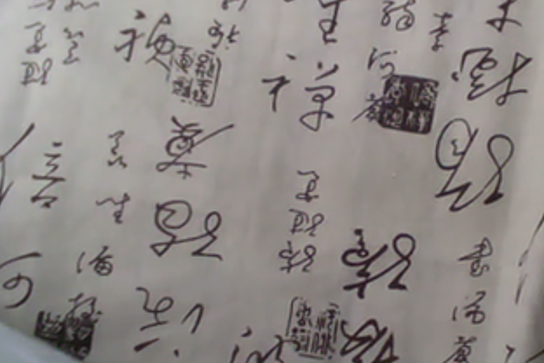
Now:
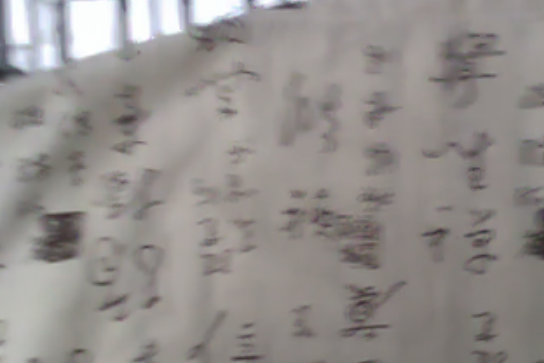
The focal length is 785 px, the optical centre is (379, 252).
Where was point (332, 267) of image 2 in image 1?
[160, 97]
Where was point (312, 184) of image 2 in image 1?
[157, 7]
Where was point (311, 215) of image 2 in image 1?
[148, 39]
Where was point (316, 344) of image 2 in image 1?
[126, 175]
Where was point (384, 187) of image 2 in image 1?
[231, 24]
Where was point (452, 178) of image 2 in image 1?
[304, 27]
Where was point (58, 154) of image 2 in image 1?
out of view
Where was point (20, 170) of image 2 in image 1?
out of view
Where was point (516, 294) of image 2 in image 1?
[346, 156]
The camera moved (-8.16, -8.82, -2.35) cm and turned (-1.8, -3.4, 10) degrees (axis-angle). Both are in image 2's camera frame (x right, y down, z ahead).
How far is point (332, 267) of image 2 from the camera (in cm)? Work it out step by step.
In image 1: (160, 97)
Lens distortion: small
Without the rotation = (160, 97) rotated by (1.8, 3.4, -10) degrees = (183, 110)
Disparity in y = 110 - 267 = -157 px
Pixels from centre = 110 - 252 = -142 px
Depth = (focal length × move down - pixels from centre × move ahead) / disparity = (785 × (-8.82) - (-142) × (-2.35)) / (-157) = (-6923.7 - 333.7) / (-157) = -7257.4 / (-157) = 46.2 cm
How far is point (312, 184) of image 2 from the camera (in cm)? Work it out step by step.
In image 1: (157, 7)
Lens distortion: small
Without the rotation = (157, 7) rotated by (1.8, 3.4, -10) degrees = (164, 22)
Disparity in y = 22 - 184 = -162 px
Pixels from centre = 22 - 252 = -230 px
Depth = (focal length × move down - pixels from centre × move ahead) / disparity = (785 × (-8.82) - (-230) × (-2.35)) / (-162) = (-6923.7 - 540.5) / (-162) = -7464.2 / (-162) = 46.1 cm
